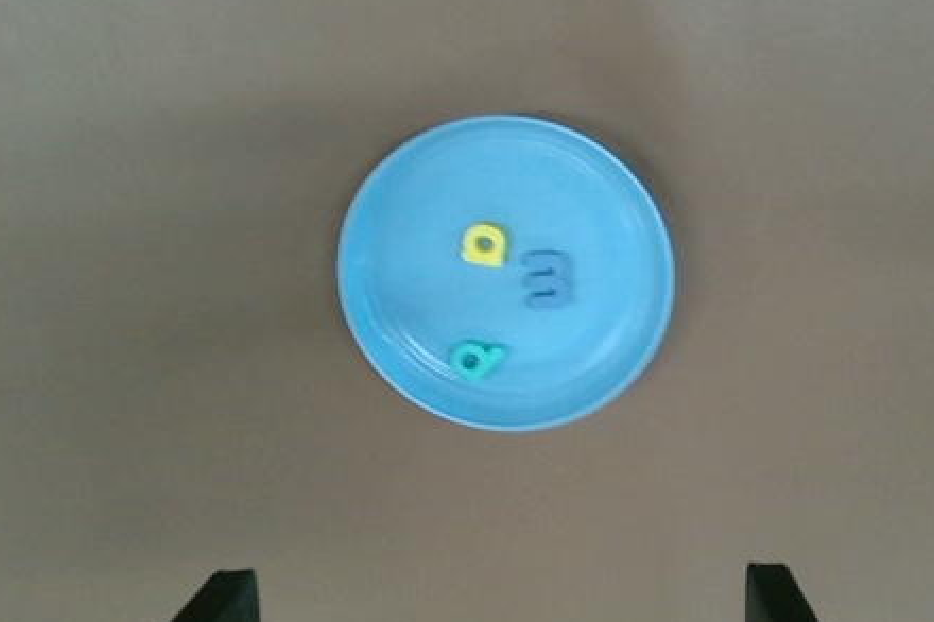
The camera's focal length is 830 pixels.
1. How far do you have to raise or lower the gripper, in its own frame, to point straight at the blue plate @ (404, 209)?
up 0.070 meters
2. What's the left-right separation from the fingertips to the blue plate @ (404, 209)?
left 0.082 meters
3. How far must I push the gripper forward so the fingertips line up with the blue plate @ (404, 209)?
0.335 meters
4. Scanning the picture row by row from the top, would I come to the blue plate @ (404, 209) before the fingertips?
yes
